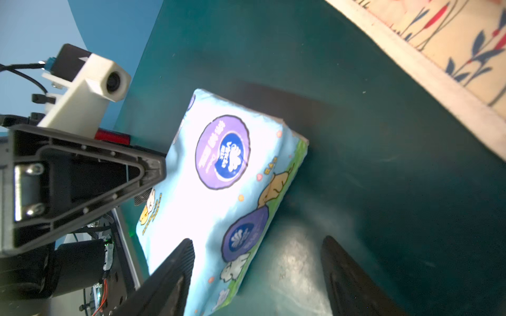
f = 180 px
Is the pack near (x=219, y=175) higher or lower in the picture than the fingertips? The pack near (x=219, y=175) is higher in the picture.
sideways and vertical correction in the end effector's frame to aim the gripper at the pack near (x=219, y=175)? Shift 2.1 centimeters to the left and 2.6 centimeters up.
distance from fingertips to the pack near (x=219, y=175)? Around 4.6 centimeters, I'd say.
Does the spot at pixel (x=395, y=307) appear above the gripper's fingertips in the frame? No.
